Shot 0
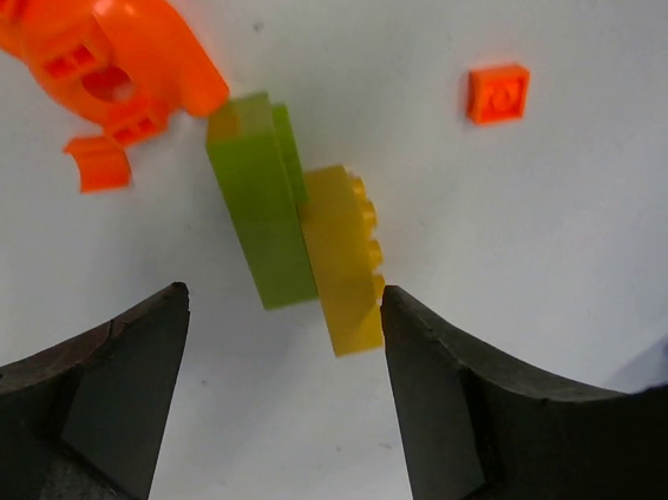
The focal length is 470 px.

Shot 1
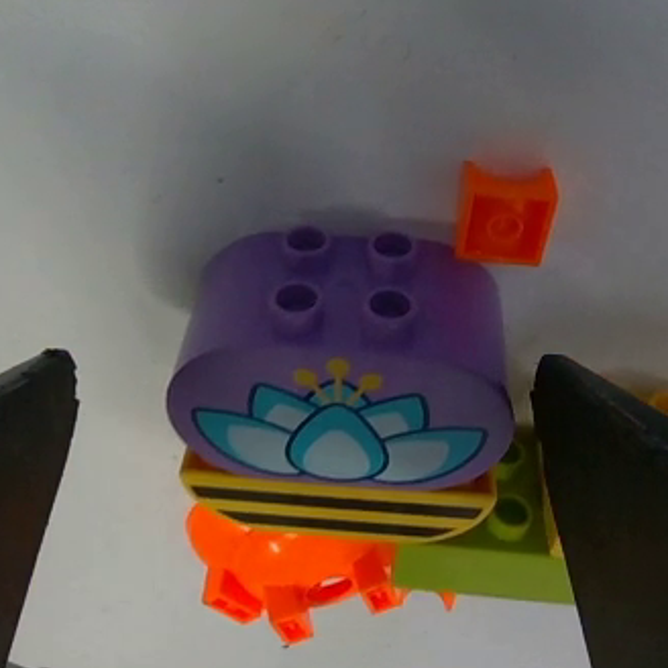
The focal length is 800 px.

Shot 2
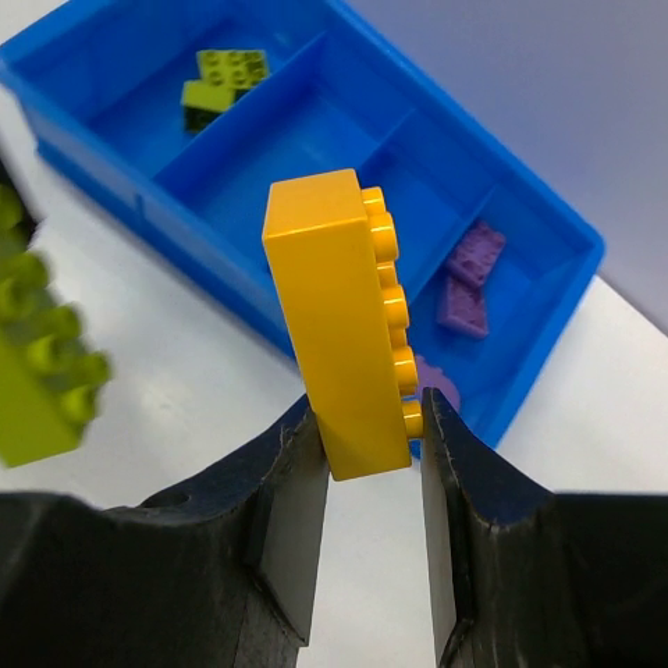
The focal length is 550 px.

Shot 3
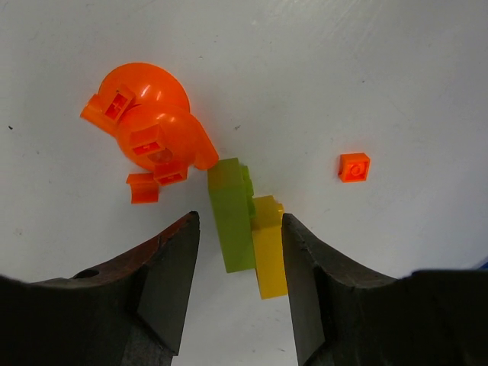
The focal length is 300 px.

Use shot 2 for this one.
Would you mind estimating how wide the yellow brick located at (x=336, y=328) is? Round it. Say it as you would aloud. One inch
